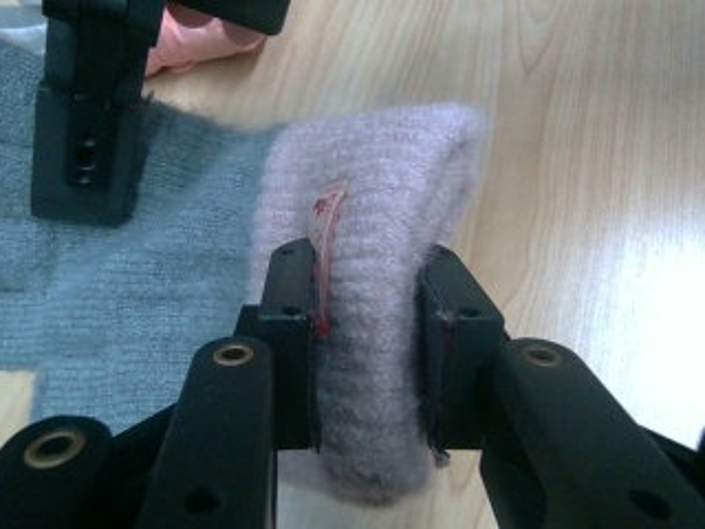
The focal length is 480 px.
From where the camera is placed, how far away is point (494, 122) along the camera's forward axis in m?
0.225

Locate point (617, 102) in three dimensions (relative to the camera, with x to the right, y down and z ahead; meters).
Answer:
(0.113, -0.070, 0.214)

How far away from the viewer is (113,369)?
124 millimetres

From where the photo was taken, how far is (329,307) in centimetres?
9.3

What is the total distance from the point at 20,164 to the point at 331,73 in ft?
0.559

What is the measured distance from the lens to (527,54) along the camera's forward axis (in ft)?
0.768

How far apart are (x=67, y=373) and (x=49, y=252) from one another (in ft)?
0.119

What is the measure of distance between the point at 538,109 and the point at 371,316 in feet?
0.572

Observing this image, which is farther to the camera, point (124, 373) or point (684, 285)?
point (684, 285)

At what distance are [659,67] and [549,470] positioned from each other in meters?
0.222

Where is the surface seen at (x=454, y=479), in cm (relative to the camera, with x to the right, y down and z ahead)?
(3.6, 7.7, 17.5)

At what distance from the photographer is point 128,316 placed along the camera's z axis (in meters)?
0.129

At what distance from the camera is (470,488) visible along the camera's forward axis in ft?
0.566

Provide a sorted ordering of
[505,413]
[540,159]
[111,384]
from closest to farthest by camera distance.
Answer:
[505,413], [111,384], [540,159]

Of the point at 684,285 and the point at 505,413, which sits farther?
the point at 684,285

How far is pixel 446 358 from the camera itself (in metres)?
0.076

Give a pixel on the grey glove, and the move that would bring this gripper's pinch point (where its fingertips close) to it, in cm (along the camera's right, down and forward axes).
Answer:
[102, 265], offset (-7.3, -0.7, 2.0)

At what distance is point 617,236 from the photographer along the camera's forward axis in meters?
0.193
